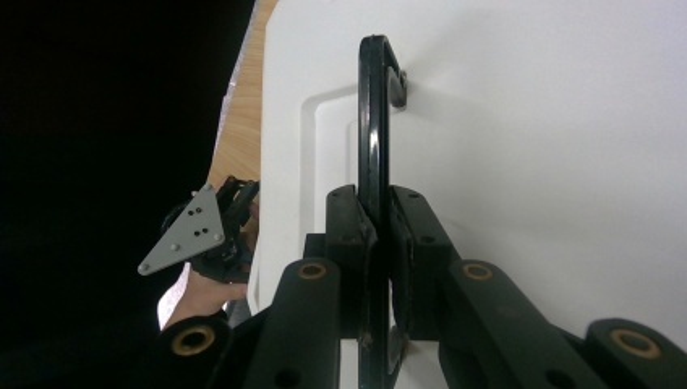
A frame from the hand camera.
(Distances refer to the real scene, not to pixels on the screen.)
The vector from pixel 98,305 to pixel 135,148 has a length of 546 millimetres.
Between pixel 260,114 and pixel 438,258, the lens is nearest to pixel 438,258.
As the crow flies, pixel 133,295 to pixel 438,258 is 1396 millimetres.
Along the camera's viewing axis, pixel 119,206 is 1059 millimetres out.
